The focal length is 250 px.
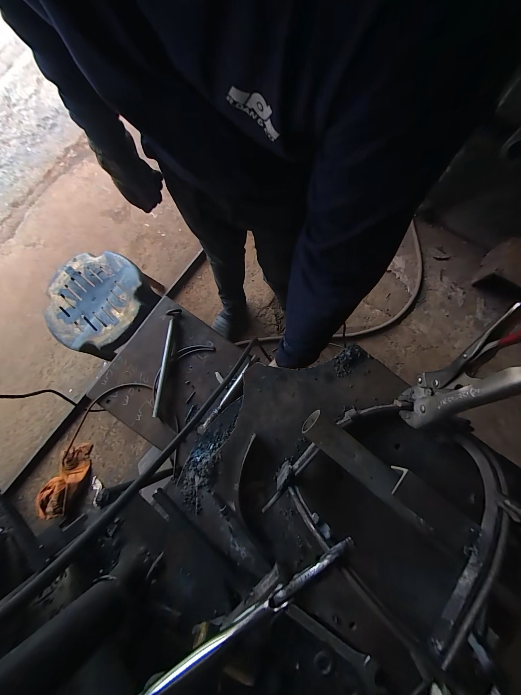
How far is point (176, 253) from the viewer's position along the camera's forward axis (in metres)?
1.281

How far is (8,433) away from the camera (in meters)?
1.152

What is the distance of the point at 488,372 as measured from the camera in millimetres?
1189

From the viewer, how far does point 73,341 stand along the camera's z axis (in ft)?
2.499

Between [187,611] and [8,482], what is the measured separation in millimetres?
1323

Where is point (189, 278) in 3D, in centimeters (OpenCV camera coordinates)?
(-35.4, -34.5, 123.5)

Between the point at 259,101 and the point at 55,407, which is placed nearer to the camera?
the point at 259,101

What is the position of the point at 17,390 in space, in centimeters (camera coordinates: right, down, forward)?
(-116.5, 20.5, 119.0)

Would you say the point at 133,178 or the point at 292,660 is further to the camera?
the point at 133,178

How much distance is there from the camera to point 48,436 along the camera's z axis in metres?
1.133

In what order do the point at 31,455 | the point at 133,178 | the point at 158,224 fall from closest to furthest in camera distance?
the point at 133,178, the point at 31,455, the point at 158,224

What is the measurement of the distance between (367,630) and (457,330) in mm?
1286

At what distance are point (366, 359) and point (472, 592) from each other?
211 mm

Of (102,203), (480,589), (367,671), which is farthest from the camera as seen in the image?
(102,203)

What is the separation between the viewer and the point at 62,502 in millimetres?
1043

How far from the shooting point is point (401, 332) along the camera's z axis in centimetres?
118.4

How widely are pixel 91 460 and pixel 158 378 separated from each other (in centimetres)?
82.7

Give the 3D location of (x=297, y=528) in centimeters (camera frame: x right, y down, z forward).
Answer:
(4.5, 21.8, 30.0)

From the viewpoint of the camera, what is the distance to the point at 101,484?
1097 millimetres

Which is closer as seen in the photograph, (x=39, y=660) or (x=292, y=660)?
(x=39, y=660)

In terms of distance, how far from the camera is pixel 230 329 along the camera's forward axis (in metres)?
1.098

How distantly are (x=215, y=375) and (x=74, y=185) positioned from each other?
1818mm

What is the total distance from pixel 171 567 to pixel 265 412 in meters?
0.235
